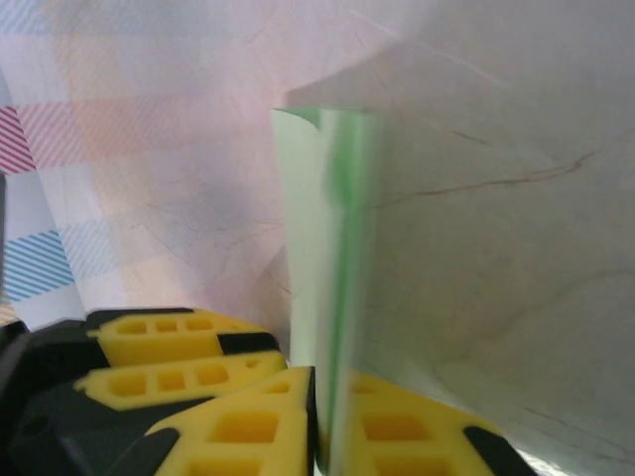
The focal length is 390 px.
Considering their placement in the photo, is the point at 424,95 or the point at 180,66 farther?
the point at 180,66

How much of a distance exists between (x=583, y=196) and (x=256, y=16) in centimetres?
9.1

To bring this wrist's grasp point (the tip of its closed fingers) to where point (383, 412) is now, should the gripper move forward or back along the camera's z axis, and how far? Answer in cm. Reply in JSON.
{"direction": "back", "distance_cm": 2.4}

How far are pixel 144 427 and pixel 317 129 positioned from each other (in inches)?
3.44

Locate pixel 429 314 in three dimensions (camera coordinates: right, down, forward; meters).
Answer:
(0.028, 0.018, 0.093)

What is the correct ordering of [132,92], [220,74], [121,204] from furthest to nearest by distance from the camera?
1. [121,204]
2. [132,92]
3. [220,74]

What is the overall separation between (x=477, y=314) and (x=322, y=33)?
73 millimetres

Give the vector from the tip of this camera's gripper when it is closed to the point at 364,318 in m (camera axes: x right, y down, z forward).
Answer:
(0.013, -0.013, 0.017)

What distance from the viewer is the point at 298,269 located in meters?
0.13

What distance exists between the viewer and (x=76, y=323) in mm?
142

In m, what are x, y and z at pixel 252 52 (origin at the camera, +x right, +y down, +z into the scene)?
(-0.017, -0.054, 0.111)

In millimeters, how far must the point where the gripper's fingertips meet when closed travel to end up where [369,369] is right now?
28

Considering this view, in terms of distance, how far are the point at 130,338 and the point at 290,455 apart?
99mm

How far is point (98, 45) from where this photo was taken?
0.20 meters

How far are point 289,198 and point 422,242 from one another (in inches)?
1.83

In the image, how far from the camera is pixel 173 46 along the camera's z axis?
144 millimetres

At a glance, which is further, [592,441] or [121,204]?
[121,204]

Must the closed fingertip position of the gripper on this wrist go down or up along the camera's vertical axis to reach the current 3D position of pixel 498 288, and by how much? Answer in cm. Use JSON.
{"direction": "up", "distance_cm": 2.5}

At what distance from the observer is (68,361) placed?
0.425ft

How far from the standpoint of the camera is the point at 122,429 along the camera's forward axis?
0.10 metres

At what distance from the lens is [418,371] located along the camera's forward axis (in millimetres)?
101

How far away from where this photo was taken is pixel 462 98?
0.233ft

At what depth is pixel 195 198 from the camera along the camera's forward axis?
168 millimetres

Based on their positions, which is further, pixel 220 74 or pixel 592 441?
pixel 220 74

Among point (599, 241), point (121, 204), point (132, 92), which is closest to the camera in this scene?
point (599, 241)

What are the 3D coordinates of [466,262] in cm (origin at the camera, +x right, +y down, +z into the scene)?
(3.2, 0.5, 8.1)

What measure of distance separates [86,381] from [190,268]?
0.09 m
